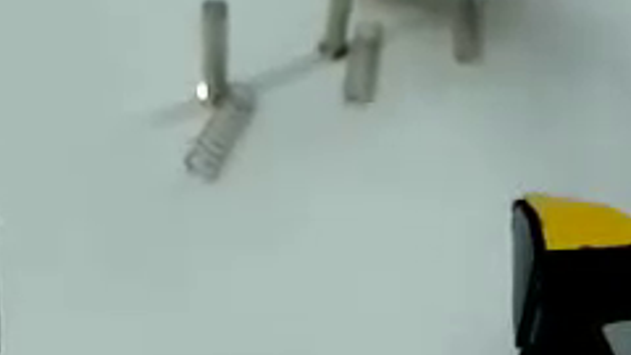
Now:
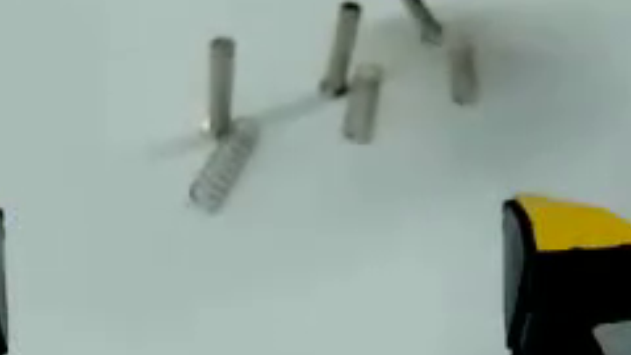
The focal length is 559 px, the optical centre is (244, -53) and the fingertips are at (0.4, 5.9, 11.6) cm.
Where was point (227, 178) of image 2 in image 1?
[224, 146]
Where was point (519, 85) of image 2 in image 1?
[525, 41]
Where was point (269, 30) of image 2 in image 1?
out of view
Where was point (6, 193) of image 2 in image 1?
out of view
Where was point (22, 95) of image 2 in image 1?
[14, 73]
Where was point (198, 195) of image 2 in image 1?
[194, 164]
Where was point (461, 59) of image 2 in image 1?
[464, 15]
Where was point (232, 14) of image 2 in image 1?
out of view
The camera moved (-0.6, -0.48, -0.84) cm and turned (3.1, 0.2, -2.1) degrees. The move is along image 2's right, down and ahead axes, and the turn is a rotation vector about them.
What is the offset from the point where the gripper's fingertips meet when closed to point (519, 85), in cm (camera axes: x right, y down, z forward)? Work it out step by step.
Same point in image 1: (525, 41)
Lens distortion: too large to triangulate
Depth by eye ≈ 31.8 cm
Right of the camera ≈ 17.5 cm
Down from the camera ≈ 8.8 cm
From the fingertips = (right, down, depth) − fingertips = (17.5, 8.8, 31.8) − (0.4, 5.9, 11.6) = (17.1, 2.9, 20.2) cm
Between the fingers? no
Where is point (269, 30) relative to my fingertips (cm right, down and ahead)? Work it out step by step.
Same point in image 1: out of view, so can't triangulate
Depth by eye ≈ 35.9 cm
Right of the camera = (x − centre x) × depth / focal length = (269 − 244) × 35.9 / 559 = 1.6 cm
Down from the camera = (y − centre y) × depth / focal length = (30 − (-53)) × 35.9 / 559 = 5.3 cm
From the fingertips = (right, down, depth) − fingertips = (1.6, 5.3, 35.9) − (0.4, 5.9, 11.6) = (1.2, -0.6, 24.3) cm
Between the fingers? no
